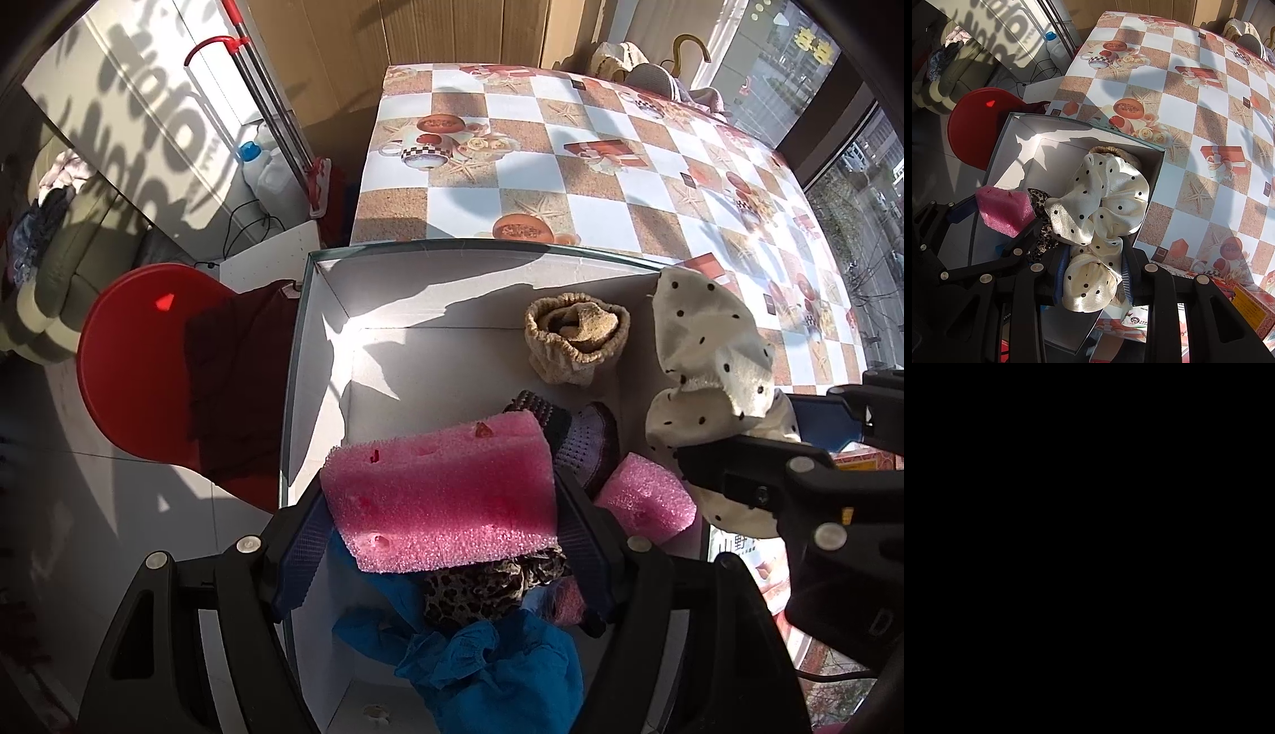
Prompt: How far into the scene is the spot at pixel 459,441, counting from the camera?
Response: 100 mm

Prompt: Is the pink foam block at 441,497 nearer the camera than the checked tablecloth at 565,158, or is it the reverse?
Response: the pink foam block

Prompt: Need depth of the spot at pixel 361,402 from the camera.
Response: 240 mm

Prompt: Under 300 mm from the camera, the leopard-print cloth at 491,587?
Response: yes

